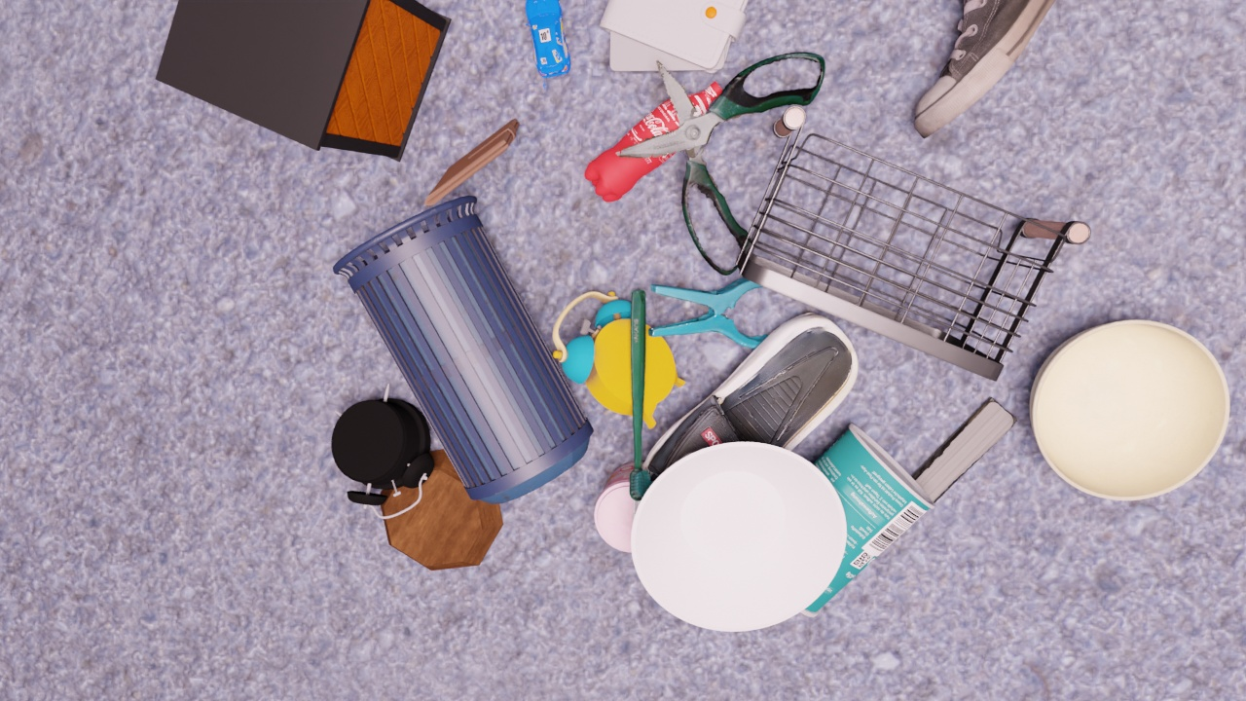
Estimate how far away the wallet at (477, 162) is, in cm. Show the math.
Edge pixels: (425, 199), (518, 126)
Real size across the view ~ 10.3 cm
Size in the image = sqrt((518 - 425)**2 + (199 - 126)**2) = 118 px
Focal length ~ 890 px
Distance = focal length * real size / size in the image = 890 * 10.3 / 118 = 77.7 cm
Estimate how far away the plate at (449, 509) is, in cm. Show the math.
Edge pixels: (402, 488), (479, 563)
Real size across the view ~ 10.7 cm
Size in the image = sqrt((479 - 402)**2 + (563 - 488)**2) = 107 px
Distance = focal length * real size / size in the image = 890 * 10.7 / 107 = 89.0 cm
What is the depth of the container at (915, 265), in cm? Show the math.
Edge pixels: (776, 129), (1089, 237)
Real size across the view ~ 26.6 cm
Size in the image = sqrt((1089 - 776)**2 + (237 - 129)**2) = 331 px
Distance = focal length * real size / size in the image = 890 * 26.6 / 331 = 71.5 cm
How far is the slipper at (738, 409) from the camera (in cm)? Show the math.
Edge pixels: (653, 486), (831, 320)
Real size across the view ~ 21.1 cm
Size in the image = sqrt((831 - 653)**2 + (486 - 320)**2) = 243 px
Distance = focal length * real size / size in the image = 890 * 21.1 / 243 = 77.3 cm
